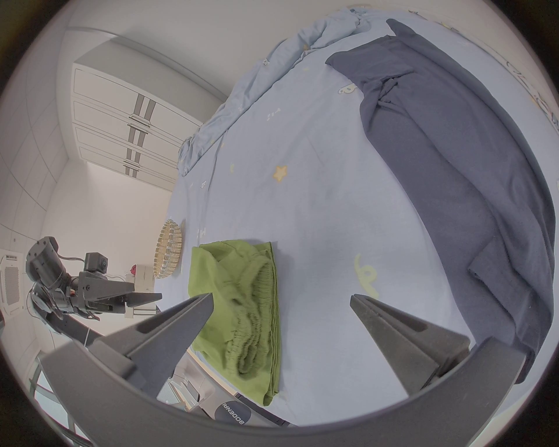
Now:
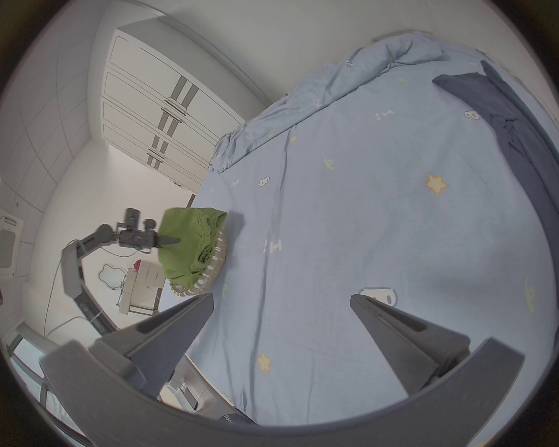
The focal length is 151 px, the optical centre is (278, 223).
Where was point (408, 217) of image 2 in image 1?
[256, 204]
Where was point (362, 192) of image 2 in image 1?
[240, 189]
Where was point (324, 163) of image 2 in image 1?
[230, 167]
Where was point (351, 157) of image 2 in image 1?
[242, 159]
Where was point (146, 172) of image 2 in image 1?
[127, 181]
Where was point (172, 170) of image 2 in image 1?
[149, 176]
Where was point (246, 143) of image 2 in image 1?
[197, 149]
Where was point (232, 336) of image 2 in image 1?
[186, 299]
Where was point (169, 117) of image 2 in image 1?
[136, 130]
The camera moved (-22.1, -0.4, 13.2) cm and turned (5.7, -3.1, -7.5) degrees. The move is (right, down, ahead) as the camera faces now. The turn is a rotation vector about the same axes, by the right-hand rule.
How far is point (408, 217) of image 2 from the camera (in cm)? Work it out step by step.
Match in image 1: (256, 204)
Lens distortion: too large to triangulate
Depth by eye ≈ 18.3 cm
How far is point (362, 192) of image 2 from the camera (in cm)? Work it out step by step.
Match in image 1: (240, 189)
Lens distortion: too large to triangulate
Depth by eye ≈ 25.2 cm
